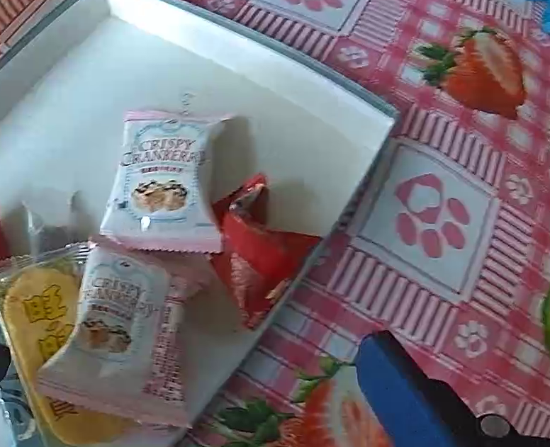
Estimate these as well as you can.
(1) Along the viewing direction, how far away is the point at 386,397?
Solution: 9.3 cm
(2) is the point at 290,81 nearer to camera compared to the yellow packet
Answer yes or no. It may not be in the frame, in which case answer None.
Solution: No
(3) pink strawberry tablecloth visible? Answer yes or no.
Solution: Yes
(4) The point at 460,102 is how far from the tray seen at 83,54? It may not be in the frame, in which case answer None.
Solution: 24.1 cm
